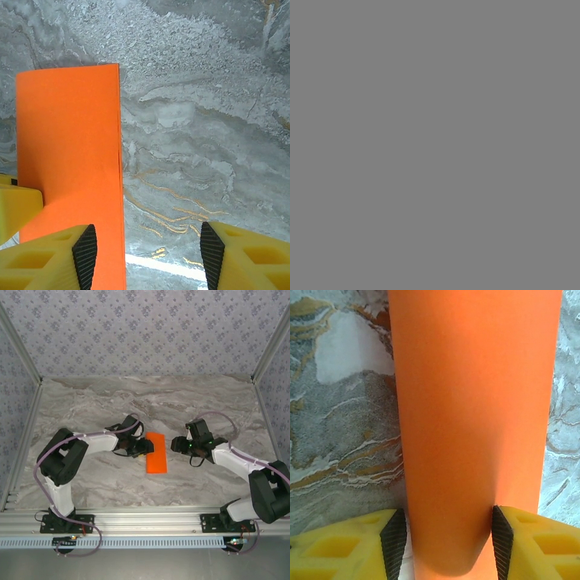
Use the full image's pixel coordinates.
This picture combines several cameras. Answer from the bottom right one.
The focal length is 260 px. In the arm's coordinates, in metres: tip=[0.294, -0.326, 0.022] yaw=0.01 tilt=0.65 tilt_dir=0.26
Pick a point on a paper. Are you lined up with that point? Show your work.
Paper: at (473, 396)
Spot straight below the gripper: (446, 519)
Offset right in the picture ≈ 0.004 m
Offset up in the picture ≈ 0.046 m
Picture right, in the arm's axes = (cos(yaw), sin(yaw)) = (cos(0.01), sin(0.01)) = (1.000, 0.010)
Picture up, in the arm's axes = (-sin(yaw), cos(yaw)) = (-0.010, 1.000)
Move = offset right × picture right + offset up × picture up = 0.004 × (1.000, 0.010) + 0.046 × (-0.010, 1.000) = (0.004, 0.046) m
Goal = tip + move = (0.294, -0.326) + (0.004, 0.046) = (0.298, -0.280) m
Length of the move = √(0.004² + 0.046²) = 0.046 m
Lined up (within 0.02 m)? 0.046 ≥ 0.02, so no
